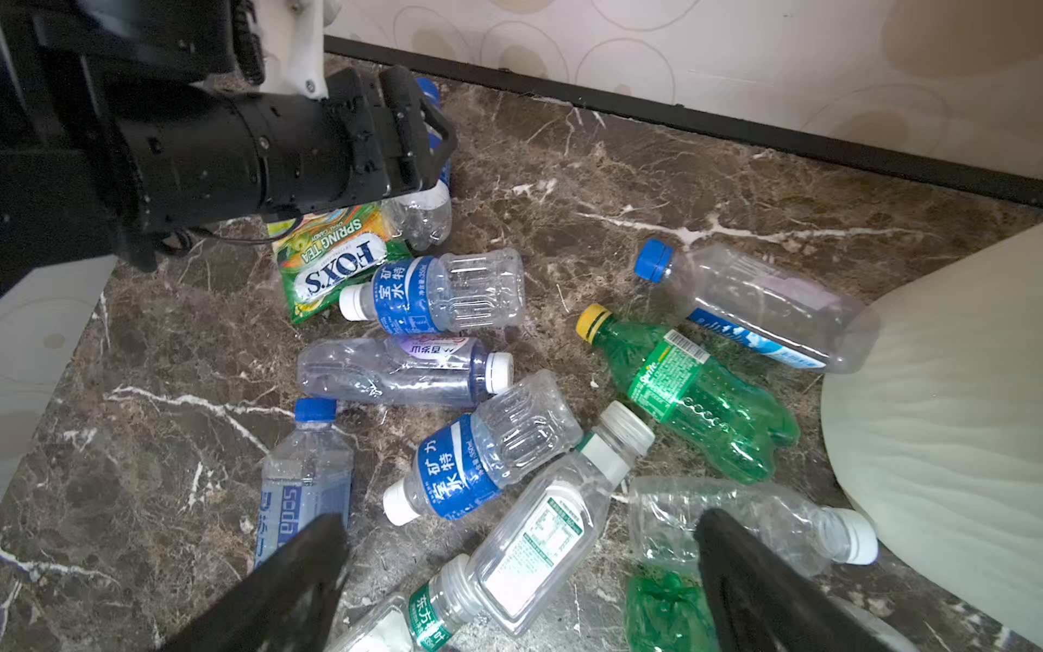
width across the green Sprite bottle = 5.6 cm
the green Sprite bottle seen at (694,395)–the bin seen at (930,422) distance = 11.1 cm
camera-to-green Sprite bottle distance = 24.7 cm
